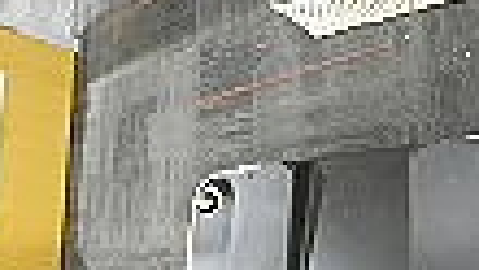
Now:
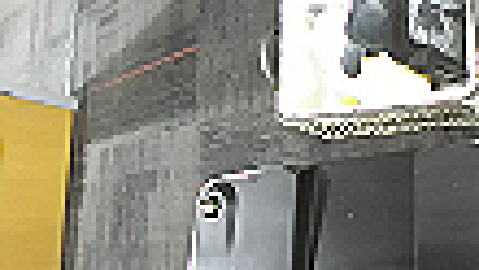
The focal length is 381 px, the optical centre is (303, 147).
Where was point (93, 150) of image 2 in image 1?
[95, 86]
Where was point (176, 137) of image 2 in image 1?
[175, 60]
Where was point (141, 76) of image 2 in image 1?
[140, 10]
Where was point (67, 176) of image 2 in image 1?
[71, 115]
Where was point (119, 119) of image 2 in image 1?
[120, 54]
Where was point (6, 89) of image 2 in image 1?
[9, 23]
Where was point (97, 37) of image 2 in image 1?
out of view
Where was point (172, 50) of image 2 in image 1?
out of view
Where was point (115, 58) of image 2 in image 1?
out of view
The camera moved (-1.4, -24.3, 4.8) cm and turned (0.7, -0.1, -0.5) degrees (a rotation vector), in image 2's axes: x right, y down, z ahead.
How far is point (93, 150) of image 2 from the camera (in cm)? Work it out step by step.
Same point in image 1: (95, 86)
Lens distortion: small
With the camera's turn undone = (95, 86) rotated by (-0.7, 0.1, 0.5) degrees = (97, 89)
Shift in y = 89 - 150 = -61 px
Pixels from centre = 89 - 147 = -58 px
Depth = (focal length * move down - pixels from centre * move ahead) / shift = (381 * (-24.3) - (-58) * 4.8) / (-61) = (-9258.3 - (-278.4)) / (-61) = -8979.9 / (-61) = 147.2 cm
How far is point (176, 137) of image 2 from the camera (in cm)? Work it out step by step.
Same point in image 1: (175, 60)
Lens distortion: small
With the camera's turn undone = (175, 60) rotated by (-0.7, 0.1, 0.5) degrees = (177, 64)
Shift in y = 64 - 137 = -73 px
Pixels from centre = 64 - 147 = -83 px
Depth = (focal length * move down - pixels from centre * move ahead) / shift = (381 * (-24.3) - (-83) * 4.8) / (-73) = (-9258.3 - (-398.4)) / (-73) = -8859.9 / (-73) = 121.4 cm
